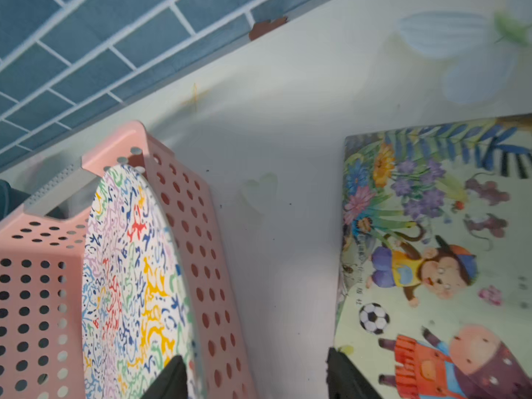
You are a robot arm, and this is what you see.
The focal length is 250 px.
What direction, left or right, puts the gripper in line with the pink perforated basket at x=25, y=300? Format: JSON
Answer:
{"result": "left"}
Along the direction of approach, how far does the round plate at x=127, y=279 lie ahead of the tips, in centimeters? Format: JSON
Answer:
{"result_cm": 7.4}
how far ahead of the gripper tips is the picture book at x=466, y=261 along its axis
(Unit: centimeters) Format: JSON
Answer:
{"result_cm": 5.7}
What's the remaining forward stroke to the pink perforated basket at x=25, y=300, in centimeters? Format: JSON
Answer:
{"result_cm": 12.2}
Does the picture book at x=466, y=261 appear on the left or right relative to the tool tip? Format: JSON
Answer:
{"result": "right"}
